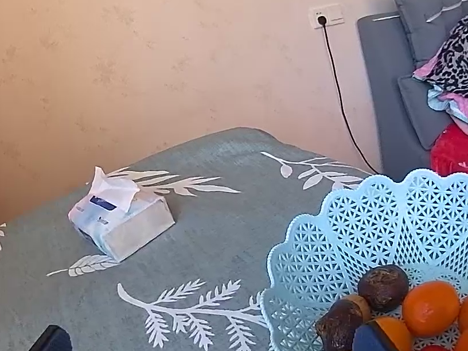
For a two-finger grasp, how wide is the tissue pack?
approximately 8.6 centimeters
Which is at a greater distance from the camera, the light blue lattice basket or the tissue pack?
the tissue pack
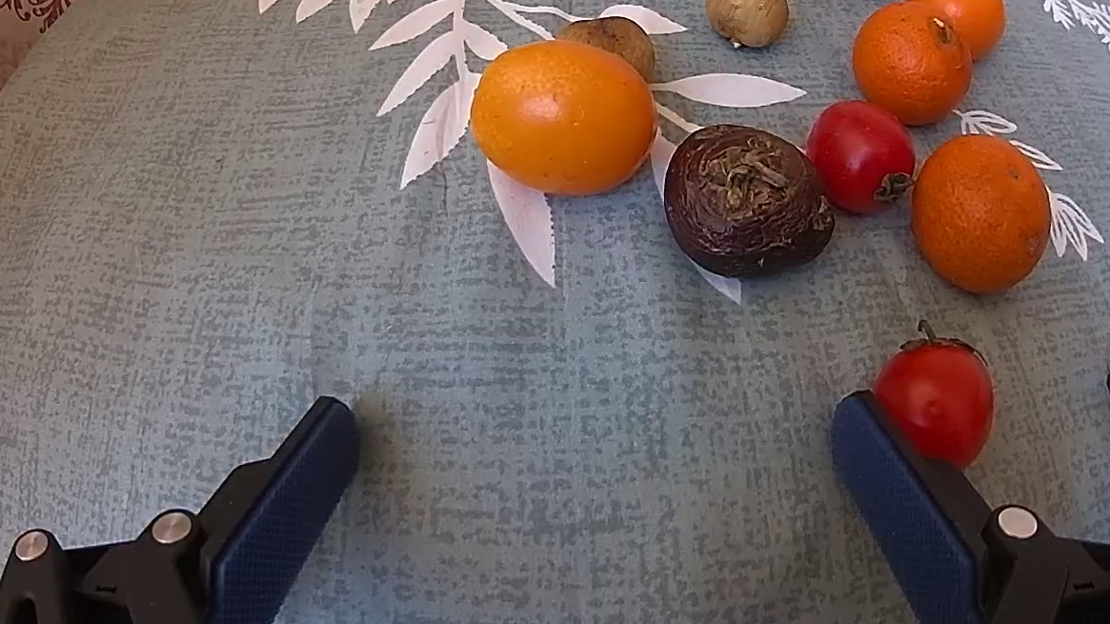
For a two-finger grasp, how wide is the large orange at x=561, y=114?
approximately 4.2 centimeters
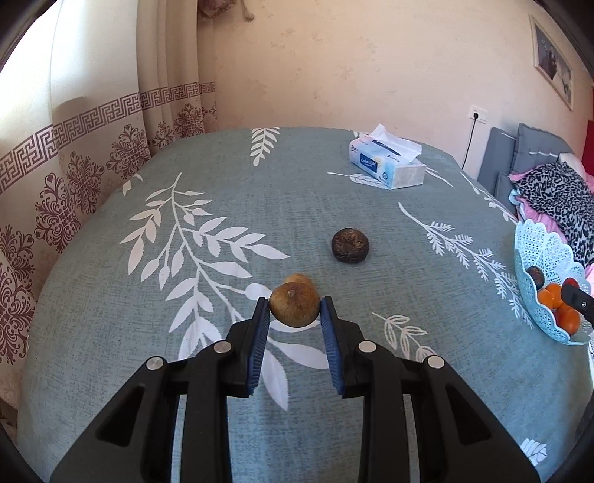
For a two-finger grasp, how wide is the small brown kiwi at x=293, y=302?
approximately 2.7 centimeters
